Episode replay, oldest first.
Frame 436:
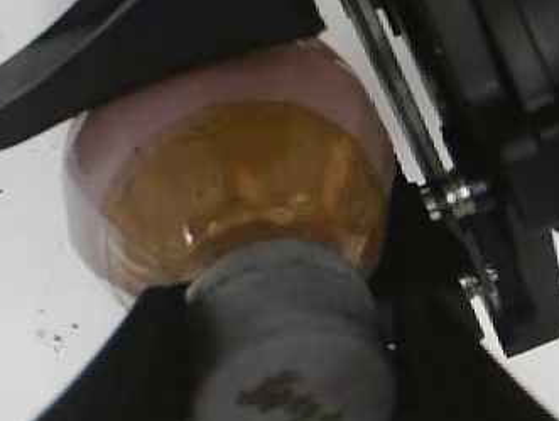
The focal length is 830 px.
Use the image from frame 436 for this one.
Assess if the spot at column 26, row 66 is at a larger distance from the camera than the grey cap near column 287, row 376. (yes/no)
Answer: Yes.
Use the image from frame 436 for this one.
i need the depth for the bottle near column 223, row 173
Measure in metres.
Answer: 0.130
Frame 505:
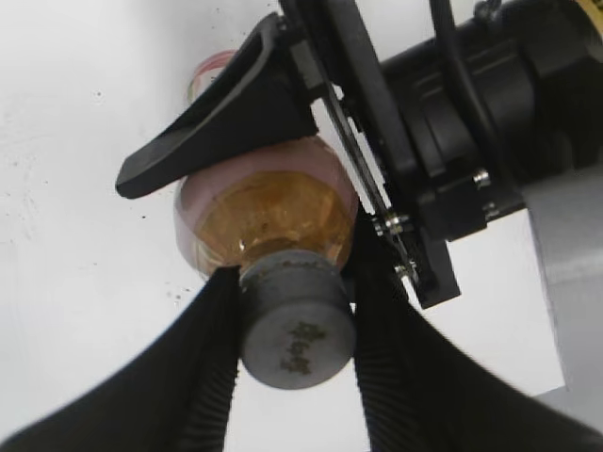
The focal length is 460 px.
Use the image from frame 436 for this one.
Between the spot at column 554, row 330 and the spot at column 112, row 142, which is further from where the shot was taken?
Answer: spot at column 554, row 330
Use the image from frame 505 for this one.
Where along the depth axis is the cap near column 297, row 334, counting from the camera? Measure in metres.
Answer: 0.103
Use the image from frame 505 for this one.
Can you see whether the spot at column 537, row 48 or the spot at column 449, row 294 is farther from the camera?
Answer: spot at column 449, row 294
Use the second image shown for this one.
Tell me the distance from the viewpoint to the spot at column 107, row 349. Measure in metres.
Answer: 0.371
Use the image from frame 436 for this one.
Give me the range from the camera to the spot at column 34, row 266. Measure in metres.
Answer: 0.341
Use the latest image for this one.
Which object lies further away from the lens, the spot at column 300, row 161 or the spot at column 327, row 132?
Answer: spot at column 327, row 132
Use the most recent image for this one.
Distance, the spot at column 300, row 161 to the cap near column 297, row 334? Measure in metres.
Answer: 0.056
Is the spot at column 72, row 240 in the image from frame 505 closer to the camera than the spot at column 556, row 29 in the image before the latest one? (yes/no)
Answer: No.
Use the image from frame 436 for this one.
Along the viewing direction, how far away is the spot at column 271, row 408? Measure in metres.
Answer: 0.103
